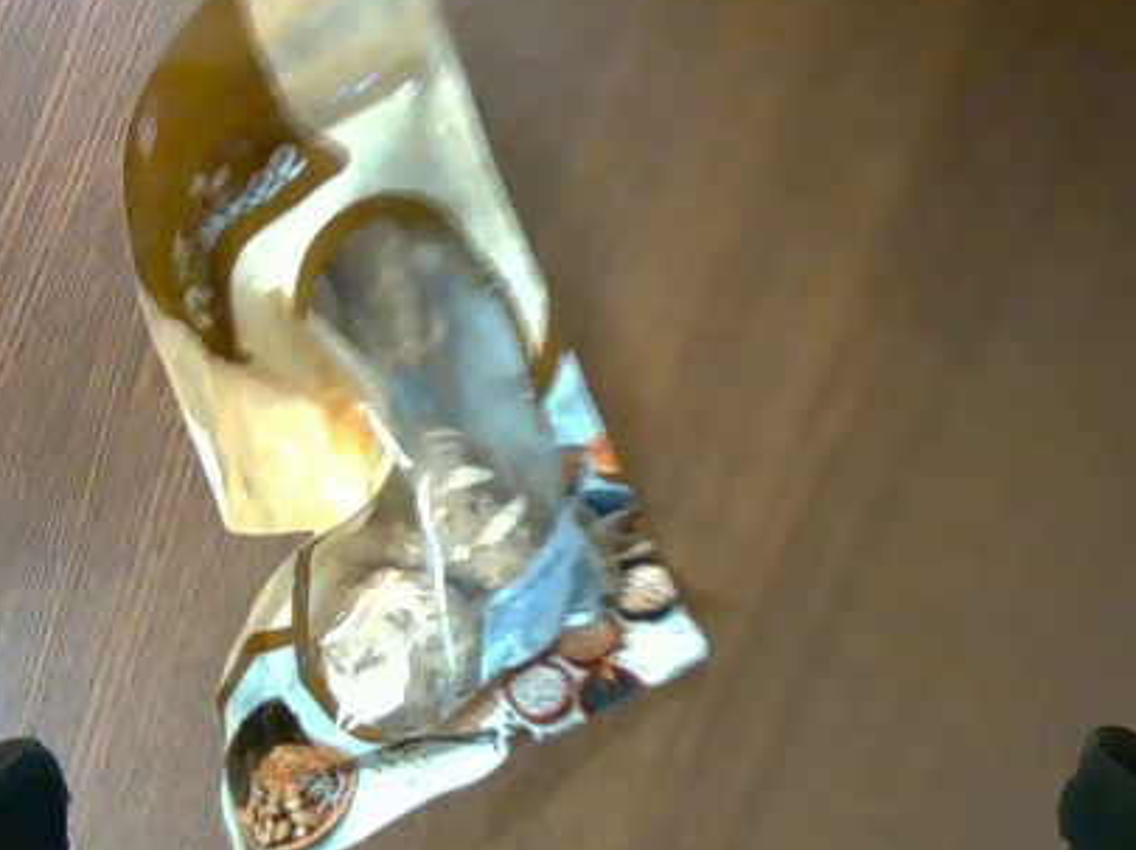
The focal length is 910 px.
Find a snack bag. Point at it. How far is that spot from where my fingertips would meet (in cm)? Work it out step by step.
Where the fingertips would meet: at (599, 790), depth ≈ 9.5 cm
Snack bag: at (472, 615), depth ≈ 22.8 cm
Forward = object depth - fingertip depth = 22.8 - 9.5 = 13.3 cm
Right of the fingertips ≈ -3.3 cm
Down from the fingertips ≈ 0.3 cm
Straight-line distance = √(forward² + right² + down²) = √(13.3² + (-3.3)² + 0.3²) = 13.7 cm
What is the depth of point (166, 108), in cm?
18.1
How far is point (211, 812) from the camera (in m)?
0.27
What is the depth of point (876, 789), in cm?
32.3
